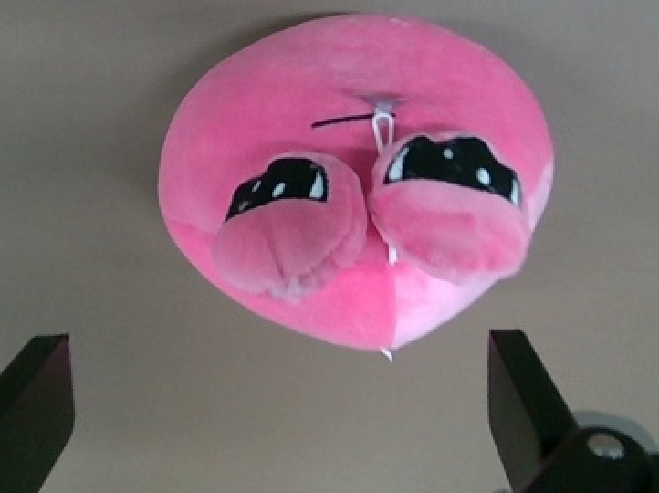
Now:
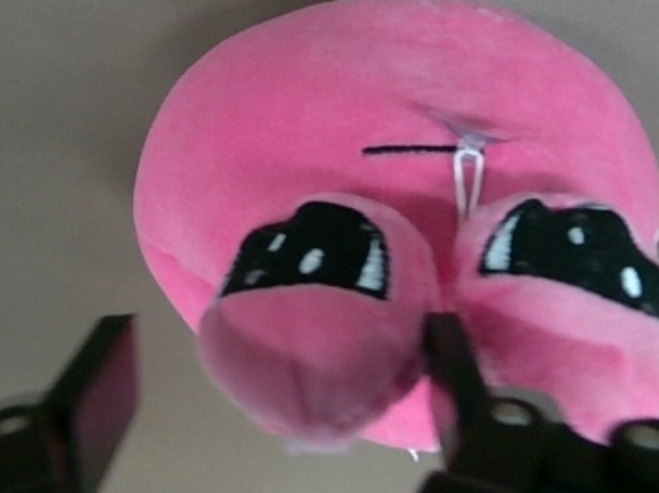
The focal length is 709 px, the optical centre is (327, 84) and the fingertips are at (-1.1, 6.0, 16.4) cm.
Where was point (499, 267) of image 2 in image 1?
[396, 177]
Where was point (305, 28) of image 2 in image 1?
[267, 49]
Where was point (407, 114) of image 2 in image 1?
[340, 97]
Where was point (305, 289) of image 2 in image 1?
[275, 203]
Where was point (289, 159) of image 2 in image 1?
[262, 139]
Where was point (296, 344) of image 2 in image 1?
[272, 234]
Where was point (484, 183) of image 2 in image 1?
[395, 135]
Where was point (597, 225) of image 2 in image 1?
[463, 146]
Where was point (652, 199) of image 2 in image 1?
[536, 141]
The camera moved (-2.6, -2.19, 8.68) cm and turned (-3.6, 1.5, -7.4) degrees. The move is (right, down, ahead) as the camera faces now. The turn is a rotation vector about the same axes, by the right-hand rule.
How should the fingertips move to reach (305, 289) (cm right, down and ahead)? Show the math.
Match in image 1: (275, 203)
Lens distortion: small
Without the rotation = (275, 203) rotated by (3.6, -1.5, 7.4) degrees = (245, 149)
Shift in y = 149 - 289 = -140 px
Pixels from centre = 149 - 84 = 65 px
Depth = (focal length × move down - pixels from centre × move ahead) / shift = (709 × (-2.19) - 65 × 8.68) / (-140) = (-1552.71 - 564.2) / (-140) = -2116.91 / (-140) = 15.1 cm
Right of the camera = (x - centre x) × depth / focal length = (305 - 327) × 15.1 / 709 = -0.5 cm
Down from the camera = (y - centre y) × depth / focal length = (289 - 84) × 15.1 / 709 = 4.4 cm
Offset = (right, down, depth) - fingertips = (-0.5, 4.4, 15.1) - (-1.1, 6.0, 16.4) = (0.6, -1.6, -1.3) cm
Is that point where the fingertips would close? maybe
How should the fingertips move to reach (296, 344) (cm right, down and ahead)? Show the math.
Match in image 1: (272, 234)
Lens distortion: small
Without the rotation = (272, 234) rotated by (3.6, -1.5, 7.4) degrees = (238, 179)
Shift in y = 179 - 344 = -165 px
Pixels from centre = 179 - 84 = 95 px
Depth = (focal length × move down - pixels from centre × move ahead) / shift = (709 × (-2.19) - 95 × 8.68) / (-165) = (-1552.71 - 824.6) / (-165) = -2377.31 / (-165) = 14.4 cm
Right of the camera = (x - centre x) × depth / focal length = (296 - 327) × 14.4 / 709 = -0.6 cm
Down from the camera = (y - centre y) × depth / focal length = (344 - 84) × 14.4 / 709 = 5.3 cm
Offset = (right, down, depth) - fingertips = (-0.6, 5.3, 14.4) - (-1.1, 6.0, 16.4) = (0.5, -0.7, -2.0) cm
Is that point where the fingertips would close? yes
